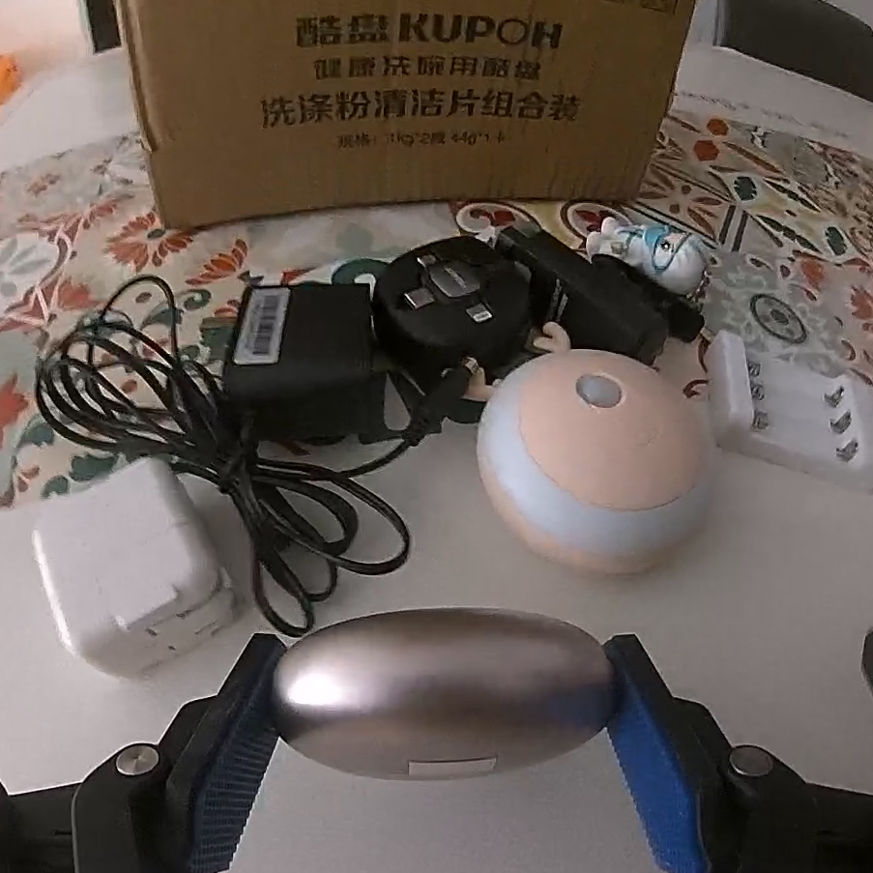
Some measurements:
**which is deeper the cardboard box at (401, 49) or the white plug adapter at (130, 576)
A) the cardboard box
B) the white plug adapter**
A) the cardboard box

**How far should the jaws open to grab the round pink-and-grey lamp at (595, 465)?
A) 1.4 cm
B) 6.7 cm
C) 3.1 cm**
B) 6.7 cm

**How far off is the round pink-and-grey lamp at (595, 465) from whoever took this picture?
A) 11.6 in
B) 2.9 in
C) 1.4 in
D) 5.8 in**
D) 5.8 in

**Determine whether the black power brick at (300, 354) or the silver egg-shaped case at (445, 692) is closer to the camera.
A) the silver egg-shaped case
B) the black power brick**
A) the silver egg-shaped case

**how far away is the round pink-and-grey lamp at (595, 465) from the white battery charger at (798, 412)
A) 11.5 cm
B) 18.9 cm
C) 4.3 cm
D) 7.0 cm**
A) 11.5 cm

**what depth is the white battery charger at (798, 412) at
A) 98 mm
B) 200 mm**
B) 200 mm

